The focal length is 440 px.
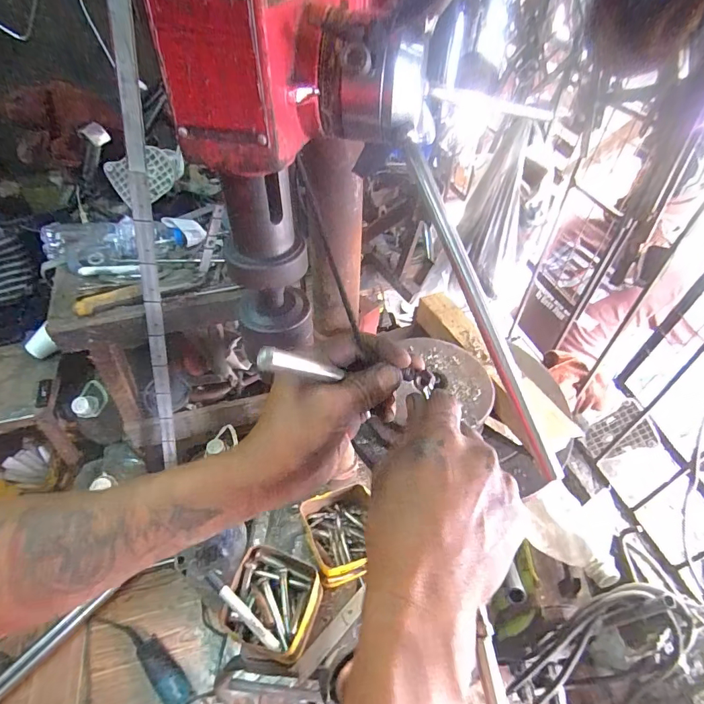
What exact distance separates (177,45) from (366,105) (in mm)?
91

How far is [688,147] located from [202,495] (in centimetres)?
77.0

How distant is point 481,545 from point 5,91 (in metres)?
1.029

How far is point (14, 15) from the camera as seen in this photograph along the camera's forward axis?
92.7 centimetres

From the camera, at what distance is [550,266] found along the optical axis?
1380 mm

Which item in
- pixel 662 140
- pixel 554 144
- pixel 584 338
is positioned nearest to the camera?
pixel 662 140

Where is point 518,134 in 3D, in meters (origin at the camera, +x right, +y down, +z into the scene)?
(0.302, -0.394, 0.795)

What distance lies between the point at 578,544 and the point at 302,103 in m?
0.857

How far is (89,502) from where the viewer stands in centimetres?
27.0

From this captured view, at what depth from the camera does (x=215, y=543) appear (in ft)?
2.999

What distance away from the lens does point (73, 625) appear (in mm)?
1059

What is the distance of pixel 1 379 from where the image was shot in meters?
1.024

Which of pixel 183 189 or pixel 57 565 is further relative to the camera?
pixel 183 189

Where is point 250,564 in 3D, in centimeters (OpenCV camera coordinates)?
(-15.1, 31.8, 65.5)

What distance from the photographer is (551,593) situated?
81.9 cm

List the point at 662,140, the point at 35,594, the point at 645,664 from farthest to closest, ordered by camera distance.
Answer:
1. the point at 645,664
2. the point at 662,140
3. the point at 35,594

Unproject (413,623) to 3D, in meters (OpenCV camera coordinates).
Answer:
(0.028, 0.123, 0.200)

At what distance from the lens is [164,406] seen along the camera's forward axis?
85.2 cm

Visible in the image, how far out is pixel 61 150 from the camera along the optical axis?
80.2 cm

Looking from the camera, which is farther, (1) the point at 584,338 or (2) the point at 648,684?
(1) the point at 584,338

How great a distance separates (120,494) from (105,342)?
58.8 centimetres

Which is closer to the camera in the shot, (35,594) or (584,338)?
(35,594)

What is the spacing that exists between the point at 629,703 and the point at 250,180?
49.78 inches
